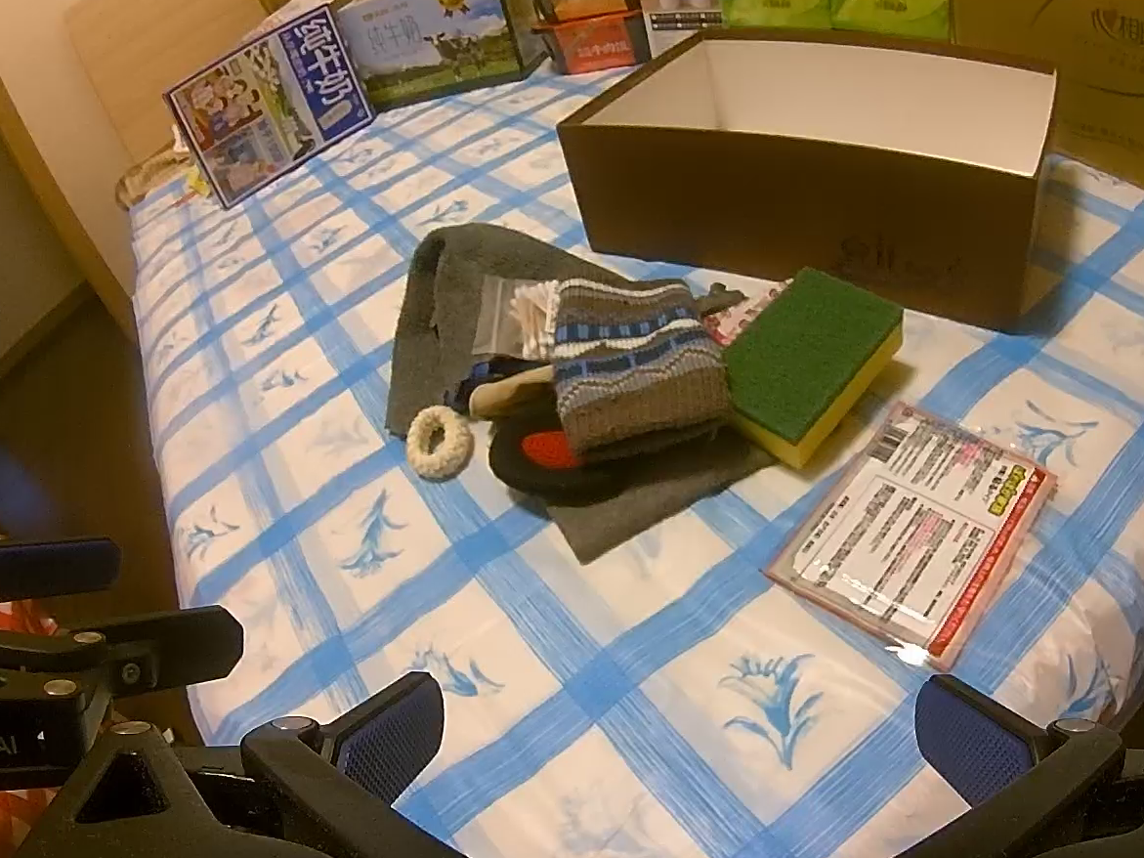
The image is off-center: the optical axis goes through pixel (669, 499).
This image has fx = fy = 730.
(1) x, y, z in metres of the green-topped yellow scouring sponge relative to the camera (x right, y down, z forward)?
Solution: [0.076, -0.083, 0.396]
